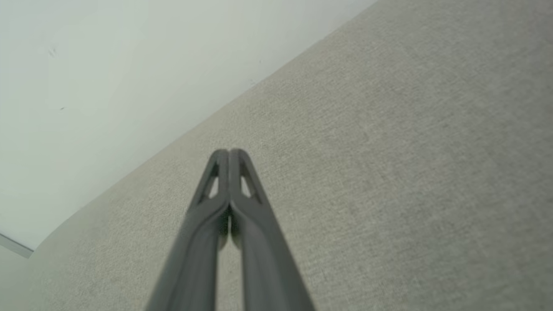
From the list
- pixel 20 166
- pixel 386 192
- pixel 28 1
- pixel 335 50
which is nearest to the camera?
pixel 386 192

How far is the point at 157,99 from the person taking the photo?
61.7 centimetres

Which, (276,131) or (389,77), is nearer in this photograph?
(389,77)

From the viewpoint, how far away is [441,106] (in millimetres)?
224

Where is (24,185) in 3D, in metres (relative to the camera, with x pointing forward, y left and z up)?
(0.736, 0.687, -0.085)

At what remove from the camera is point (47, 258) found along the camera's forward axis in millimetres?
486

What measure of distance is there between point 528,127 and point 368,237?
0.11 m

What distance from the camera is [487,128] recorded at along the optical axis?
19.7 centimetres

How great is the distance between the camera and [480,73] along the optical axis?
8.85 inches

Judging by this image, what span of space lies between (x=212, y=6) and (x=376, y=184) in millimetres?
457

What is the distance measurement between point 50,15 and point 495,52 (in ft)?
2.16

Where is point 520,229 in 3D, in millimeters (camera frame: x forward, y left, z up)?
(160, -113, -35)

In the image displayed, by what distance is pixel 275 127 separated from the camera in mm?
320

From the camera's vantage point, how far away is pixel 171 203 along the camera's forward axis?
0.34 m

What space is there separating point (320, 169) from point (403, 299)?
0.342 feet

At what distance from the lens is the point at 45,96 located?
0.59 metres

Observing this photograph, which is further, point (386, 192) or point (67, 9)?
point (67, 9)

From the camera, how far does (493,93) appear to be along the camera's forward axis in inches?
8.25

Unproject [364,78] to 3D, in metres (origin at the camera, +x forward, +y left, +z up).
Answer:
(0.290, -0.078, 0.070)

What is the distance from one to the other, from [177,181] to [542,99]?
33.1 centimetres

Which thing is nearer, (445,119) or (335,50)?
(445,119)

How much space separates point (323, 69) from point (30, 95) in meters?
0.64

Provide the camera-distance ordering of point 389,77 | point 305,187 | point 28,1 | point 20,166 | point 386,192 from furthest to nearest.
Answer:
point 20,166
point 28,1
point 389,77
point 305,187
point 386,192
